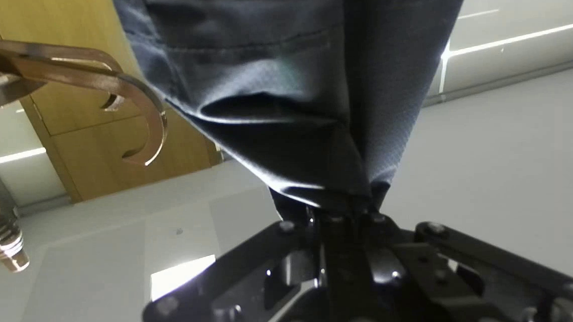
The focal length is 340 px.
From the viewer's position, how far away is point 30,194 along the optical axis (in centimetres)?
234.4

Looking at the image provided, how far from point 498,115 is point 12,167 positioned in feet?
11.397

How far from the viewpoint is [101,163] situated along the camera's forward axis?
7.782ft

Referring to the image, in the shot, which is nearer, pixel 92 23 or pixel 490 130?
pixel 92 23

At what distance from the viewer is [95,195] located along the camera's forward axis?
2.465 metres

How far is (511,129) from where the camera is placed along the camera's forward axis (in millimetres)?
2435

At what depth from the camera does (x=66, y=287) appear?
1173mm

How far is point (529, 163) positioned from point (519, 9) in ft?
5.474

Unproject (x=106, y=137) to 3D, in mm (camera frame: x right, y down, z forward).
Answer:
(-1241, -161, 2304)

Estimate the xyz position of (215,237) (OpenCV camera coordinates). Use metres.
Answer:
(-0.276, 0.298, 1.325)

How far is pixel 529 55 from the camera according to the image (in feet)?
10.633

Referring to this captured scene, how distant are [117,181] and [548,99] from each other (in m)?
3.378

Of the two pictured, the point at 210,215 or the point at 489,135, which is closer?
the point at 210,215

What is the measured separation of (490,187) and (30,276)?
219.3 cm

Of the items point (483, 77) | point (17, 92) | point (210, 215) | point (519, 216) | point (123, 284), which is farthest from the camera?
point (483, 77)

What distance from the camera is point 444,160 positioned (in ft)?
7.215

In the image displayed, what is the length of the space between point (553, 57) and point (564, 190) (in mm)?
2171

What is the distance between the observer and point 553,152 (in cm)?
212.9

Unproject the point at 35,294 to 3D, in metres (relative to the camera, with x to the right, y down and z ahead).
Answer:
(-0.884, 0.471, 1.169)

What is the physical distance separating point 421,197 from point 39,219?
8.047 feet

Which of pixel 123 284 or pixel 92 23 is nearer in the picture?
pixel 123 284

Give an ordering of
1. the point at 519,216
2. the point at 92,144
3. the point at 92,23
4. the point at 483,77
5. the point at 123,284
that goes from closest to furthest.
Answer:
the point at 123,284, the point at 519,216, the point at 92,23, the point at 92,144, the point at 483,77

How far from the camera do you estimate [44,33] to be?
1817 mm
